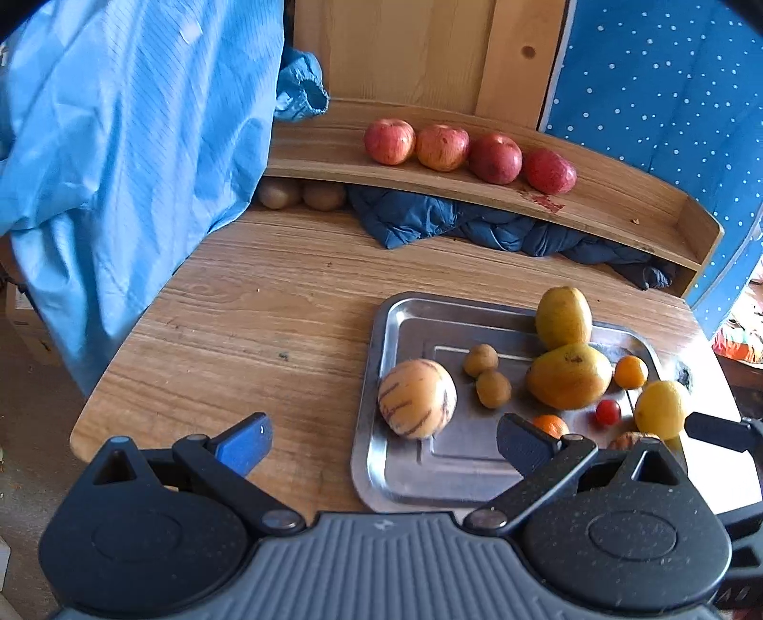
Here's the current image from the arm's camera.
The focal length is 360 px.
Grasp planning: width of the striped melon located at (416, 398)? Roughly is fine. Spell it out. Five centimetres.
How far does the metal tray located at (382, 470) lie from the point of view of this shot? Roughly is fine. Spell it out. Twenty-two centimetres.
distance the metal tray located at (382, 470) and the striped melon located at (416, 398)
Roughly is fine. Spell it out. Six centimetres.
